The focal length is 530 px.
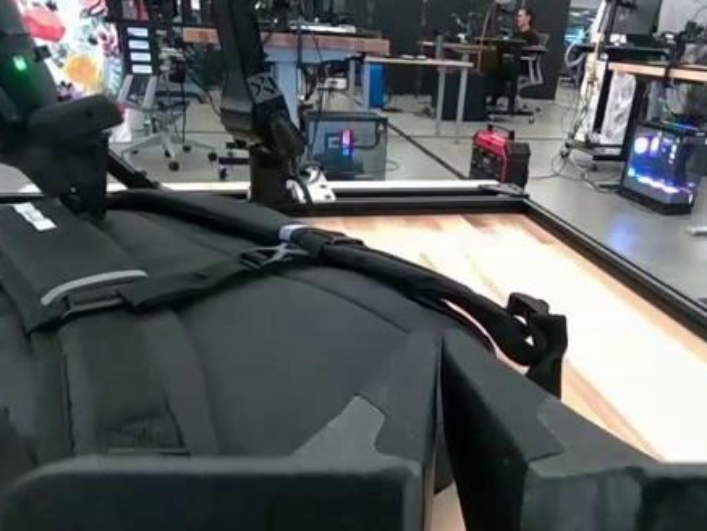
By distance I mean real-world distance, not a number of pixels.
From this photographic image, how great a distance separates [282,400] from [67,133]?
1.006 ft

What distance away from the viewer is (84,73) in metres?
4.07

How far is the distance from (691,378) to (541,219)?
0.36 metres

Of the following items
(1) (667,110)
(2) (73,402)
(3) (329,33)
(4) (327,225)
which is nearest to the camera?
(2) (73,402)

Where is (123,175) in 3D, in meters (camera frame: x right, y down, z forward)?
(-0.275, -0.108, 0.652)

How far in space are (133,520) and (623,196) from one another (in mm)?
3988

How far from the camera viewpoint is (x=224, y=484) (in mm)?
35

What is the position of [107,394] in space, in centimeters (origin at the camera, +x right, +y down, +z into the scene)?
(-10.7, 5.6, 23.7)

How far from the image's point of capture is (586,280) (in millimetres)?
556

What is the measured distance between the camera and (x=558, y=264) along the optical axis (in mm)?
596

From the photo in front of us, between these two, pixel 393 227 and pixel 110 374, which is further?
pixel 393 227

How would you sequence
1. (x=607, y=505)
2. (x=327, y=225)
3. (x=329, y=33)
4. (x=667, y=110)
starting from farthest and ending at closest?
(x=667, y=110), (x=329, y=33), (x=327, y=225), (x=607, y=505)

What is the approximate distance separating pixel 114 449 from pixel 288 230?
0.818 ft

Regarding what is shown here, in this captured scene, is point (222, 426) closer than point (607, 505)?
No

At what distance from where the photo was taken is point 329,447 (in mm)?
61

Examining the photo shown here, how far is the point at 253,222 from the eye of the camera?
1.480ft

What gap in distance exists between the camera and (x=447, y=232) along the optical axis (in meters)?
0.68

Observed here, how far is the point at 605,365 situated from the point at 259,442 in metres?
0.30

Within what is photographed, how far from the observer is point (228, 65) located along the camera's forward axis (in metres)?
0.63

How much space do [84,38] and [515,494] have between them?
15.508 ft

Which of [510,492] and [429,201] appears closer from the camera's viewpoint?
[510,492]

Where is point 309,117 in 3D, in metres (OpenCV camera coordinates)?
(-0.233, -0.808, 2.891)

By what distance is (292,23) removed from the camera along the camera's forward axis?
2064 mm
